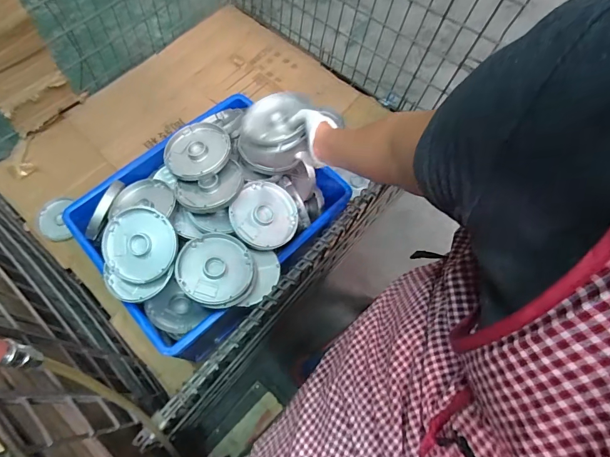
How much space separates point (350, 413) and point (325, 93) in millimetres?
1189

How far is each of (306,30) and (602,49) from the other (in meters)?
1.592

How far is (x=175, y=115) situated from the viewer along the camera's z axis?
121.5cm

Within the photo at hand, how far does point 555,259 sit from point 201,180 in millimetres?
629

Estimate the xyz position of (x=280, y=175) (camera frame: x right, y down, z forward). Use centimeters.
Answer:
(-5.6, -11.3, 78.2)

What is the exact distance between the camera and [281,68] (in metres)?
1.360

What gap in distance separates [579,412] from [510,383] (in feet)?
0.099

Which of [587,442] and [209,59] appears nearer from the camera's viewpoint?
[587,442]

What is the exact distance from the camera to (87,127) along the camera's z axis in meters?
1.135

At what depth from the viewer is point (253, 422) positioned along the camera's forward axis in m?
0.899

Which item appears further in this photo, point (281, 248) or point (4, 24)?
point (4, 24)

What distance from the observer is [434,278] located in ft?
1.408

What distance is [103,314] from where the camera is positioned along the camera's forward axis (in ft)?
2.957

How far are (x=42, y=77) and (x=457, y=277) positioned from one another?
1.222m

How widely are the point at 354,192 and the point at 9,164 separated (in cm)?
103.2

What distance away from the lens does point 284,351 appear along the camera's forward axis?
118.2cm

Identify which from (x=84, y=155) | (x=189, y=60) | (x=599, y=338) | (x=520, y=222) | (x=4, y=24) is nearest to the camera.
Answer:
(x=599, y=338)

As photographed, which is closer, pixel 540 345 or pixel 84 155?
pixel 540 345

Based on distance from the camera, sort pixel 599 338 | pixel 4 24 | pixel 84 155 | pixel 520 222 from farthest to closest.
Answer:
1. pixel 84 155
2. pixel 4 24
3. pixel 520 222
4. pixel 599 338

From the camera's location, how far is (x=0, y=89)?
3.015 ft

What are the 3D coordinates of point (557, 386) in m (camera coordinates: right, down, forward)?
(0.123, 0.078, 0.195)

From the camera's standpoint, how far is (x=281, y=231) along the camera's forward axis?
0.737 meters

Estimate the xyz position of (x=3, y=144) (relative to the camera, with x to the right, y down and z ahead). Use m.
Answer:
(-1.009, -0.281, 1.110)
